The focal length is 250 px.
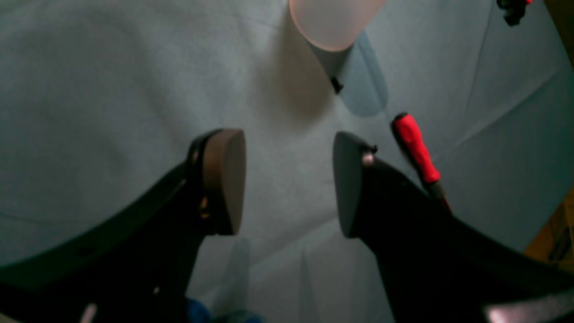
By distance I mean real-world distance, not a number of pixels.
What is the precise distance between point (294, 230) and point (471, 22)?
1.368 ft

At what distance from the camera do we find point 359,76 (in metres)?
0.268

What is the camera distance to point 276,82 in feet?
0.751

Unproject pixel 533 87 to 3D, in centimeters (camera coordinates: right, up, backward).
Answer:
(42.3, 12.8, -41.7)

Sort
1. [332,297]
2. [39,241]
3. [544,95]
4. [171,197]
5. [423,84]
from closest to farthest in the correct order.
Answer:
[171,197], [39,241], [332,297], [423,84], [544,95]

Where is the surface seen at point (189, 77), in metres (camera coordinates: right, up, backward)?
(-0.080, 0.069, -0.199)

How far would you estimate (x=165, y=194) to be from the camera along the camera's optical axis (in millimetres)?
73

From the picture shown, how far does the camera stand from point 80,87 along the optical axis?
0.557ft

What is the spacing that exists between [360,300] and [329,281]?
1.52 inches

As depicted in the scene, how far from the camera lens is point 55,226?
153 mm

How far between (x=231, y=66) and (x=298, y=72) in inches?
2.54

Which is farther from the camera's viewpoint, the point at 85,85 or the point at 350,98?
the point at 350,98

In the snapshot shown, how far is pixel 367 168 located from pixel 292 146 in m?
0.147

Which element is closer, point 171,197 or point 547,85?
point 171,197

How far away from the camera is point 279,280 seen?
203 millimetres

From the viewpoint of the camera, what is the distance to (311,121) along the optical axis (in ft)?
0.778

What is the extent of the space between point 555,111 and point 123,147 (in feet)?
2.171

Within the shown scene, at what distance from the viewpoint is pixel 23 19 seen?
0.534 feet

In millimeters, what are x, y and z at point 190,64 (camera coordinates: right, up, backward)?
(-80, 80, -201)

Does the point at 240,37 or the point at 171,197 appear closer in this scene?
the point at 171,197

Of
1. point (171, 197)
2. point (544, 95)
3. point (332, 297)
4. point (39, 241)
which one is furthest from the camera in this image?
point (544, 95)

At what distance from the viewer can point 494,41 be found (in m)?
0.389

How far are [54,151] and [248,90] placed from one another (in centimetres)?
14.3
